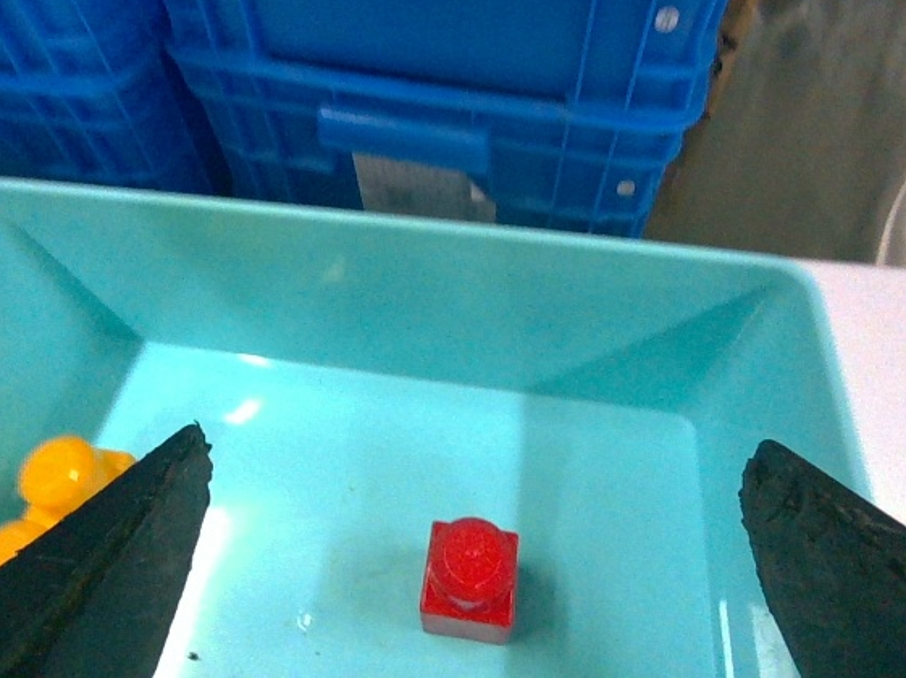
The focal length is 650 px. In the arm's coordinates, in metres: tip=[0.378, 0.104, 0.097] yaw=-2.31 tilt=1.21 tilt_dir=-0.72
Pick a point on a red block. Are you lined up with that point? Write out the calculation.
Red block: pixel (470, 578)
Going straight down, the gripper lands at: (472, 670)
Offset right in the picture ≈ 0.001 m
Offset up in the picture ≈ 0.017 m
Picture right, in the arm's axes = (cos(yaw), sin(yaw)) = (cos(-2.31), sin(-2.31)) = (-0.674, -0.739)
Picture up, in the arm's axes = (-sin(yaw), cos(yaw)) = (0.739, -0.674)
Move = offset right × picture right + offset up × picture up = 0.001 × (-0.674, -0.739) + 0.017 × (0.739, -0.674) = (0.012, -0.012) m
Goal = tip + move = (0.378, 0.104) + (0.012, -0.012) = (0.390, 0.092) m
Distance to move = √(0.012² + (-0.012)²) = 0.017 m
Lined up (within 0.02 m)? 0.017 < 0.02, so yes
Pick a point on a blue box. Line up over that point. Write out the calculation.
Blue box: pixel (456, 16)
Going straight down, the gripper lands at: (472, 670)
Offset right in the picture ≈ 0.003 m
Offset up in the picture ≈ 0.284 m
Picture right, in the arm's axes = (cos(yaw), sin(yaw)) = (cos(-2.31), sin(-2.31)) = (-0.674, -0.739)
Picture up, in the arm's axes = (-sin(yaw), cos(yaw)) = (0.739, -0.674)
Move = offset right × picture right + offset up × picture up = 0.003 × (-0.674, -0.739) + 0.284 × (0.739, -0.674) = (0.208, -0.194) m
Goal = tip + move = (0.378, 0.104) + (0.208, -0.194) = (0.586, -0.090) m
Distance to move = √(0.208² + (-0.194)²) = 0.284 m
Lined up before the move (within 0.02 m)? 0.284 ≥ 0.02, so no
